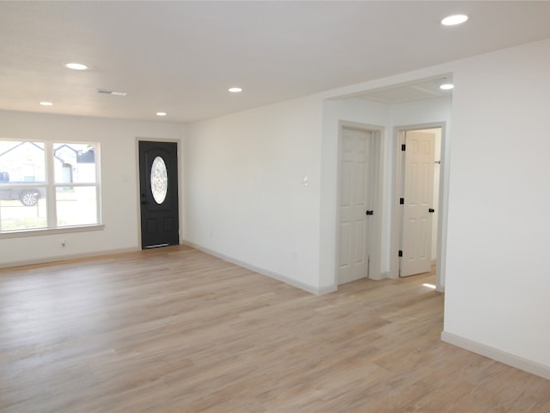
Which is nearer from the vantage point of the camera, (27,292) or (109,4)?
(109,4)

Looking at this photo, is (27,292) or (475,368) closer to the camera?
(475,368)

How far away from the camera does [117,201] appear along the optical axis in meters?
6.95

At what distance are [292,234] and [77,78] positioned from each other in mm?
3072

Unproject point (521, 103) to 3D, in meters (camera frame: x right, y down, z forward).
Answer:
(1.87, -0.78, 2.84)

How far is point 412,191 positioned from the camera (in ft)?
18.0

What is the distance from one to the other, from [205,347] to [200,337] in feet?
0.75

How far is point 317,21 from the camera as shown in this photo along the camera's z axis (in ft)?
7.68

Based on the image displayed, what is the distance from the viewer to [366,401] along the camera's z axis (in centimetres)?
255

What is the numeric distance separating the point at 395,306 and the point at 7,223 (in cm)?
606

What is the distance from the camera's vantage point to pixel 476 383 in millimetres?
2768

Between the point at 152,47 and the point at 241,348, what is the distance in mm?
2590

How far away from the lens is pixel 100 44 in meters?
2.76

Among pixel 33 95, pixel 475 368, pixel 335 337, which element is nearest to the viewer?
pixel 475 368

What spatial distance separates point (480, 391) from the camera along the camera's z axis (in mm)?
2676

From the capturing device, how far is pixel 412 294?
4.78 meters

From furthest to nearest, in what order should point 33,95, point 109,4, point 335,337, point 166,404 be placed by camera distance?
point 33,95 > point 335,337 > point 166,404 > point 109,4

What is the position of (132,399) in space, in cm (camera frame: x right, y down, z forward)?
(-97, 132, 254)

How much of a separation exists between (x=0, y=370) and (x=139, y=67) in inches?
108

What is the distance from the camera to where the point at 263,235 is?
18.2 feet

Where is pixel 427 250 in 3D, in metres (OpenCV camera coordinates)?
(2.38, 0.68, 5.82)

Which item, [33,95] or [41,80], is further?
[33,95]

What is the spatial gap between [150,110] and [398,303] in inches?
179
